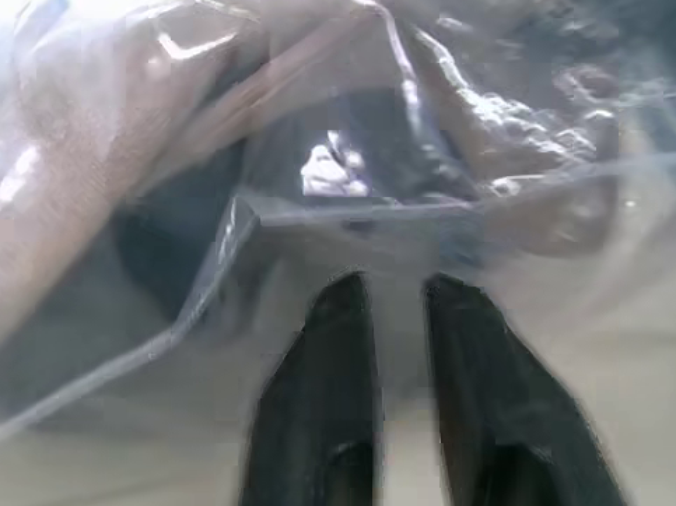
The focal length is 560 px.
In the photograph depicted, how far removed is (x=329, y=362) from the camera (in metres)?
0.071

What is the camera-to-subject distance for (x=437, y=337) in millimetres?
80

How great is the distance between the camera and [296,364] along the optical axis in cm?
7.2

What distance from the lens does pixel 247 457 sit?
0.208 feet

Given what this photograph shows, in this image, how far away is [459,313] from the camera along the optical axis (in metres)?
0.079

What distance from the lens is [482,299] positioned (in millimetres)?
83

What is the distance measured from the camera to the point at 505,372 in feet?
0.229

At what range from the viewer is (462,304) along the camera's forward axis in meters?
0.081

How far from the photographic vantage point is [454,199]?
10.9 cm
